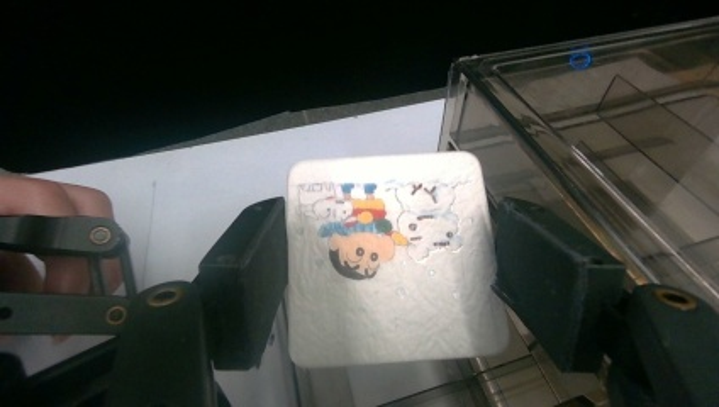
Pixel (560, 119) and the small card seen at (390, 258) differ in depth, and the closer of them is the small card seen at (390, 258).
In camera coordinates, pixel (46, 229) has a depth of 90 mm.
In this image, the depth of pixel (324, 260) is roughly 88 mm.
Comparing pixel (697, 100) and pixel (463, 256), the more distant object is pixel (697, 100).
